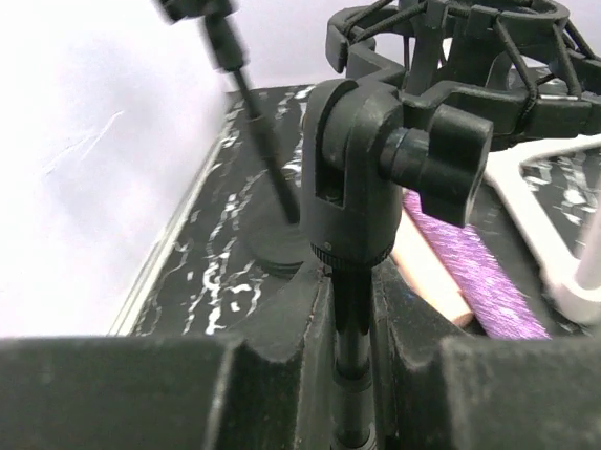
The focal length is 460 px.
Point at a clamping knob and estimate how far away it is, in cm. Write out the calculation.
Pixel: (431, 161)
Edges: (386, 140), (482, 176)
Span in pixels = √((482 - 386)² + (176 - 140)²) = 103 px
True span ≈ 1.9 cm
Depth = focal length × true span / span in pixels = 460 × 1.9 / 103 = 8.5 cm
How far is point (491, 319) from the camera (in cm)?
34.5
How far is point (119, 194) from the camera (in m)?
0.494
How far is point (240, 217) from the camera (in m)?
0.507
